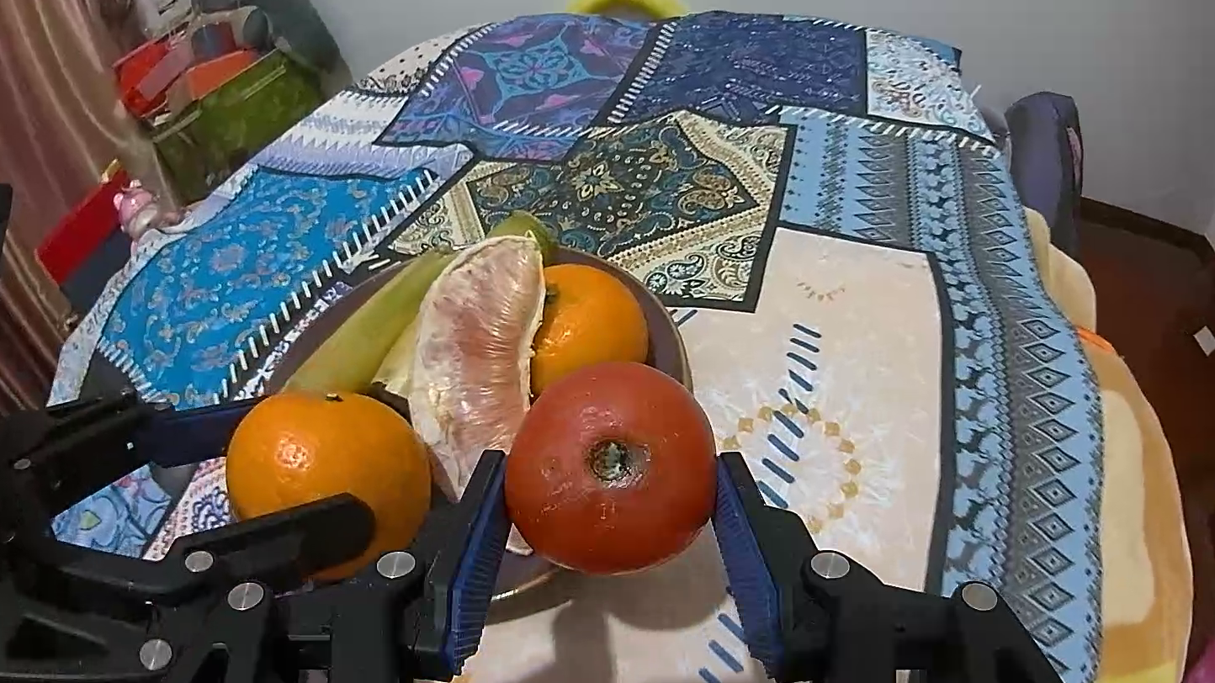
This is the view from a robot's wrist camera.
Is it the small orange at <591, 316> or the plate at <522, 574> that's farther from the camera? Probably the small orange.
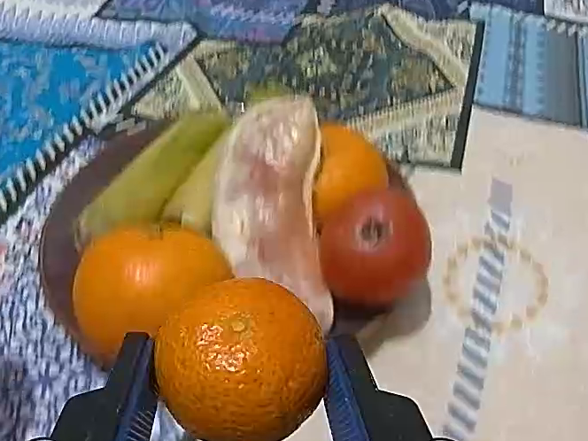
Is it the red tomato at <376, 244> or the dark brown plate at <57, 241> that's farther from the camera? Probably the dark brown plate.
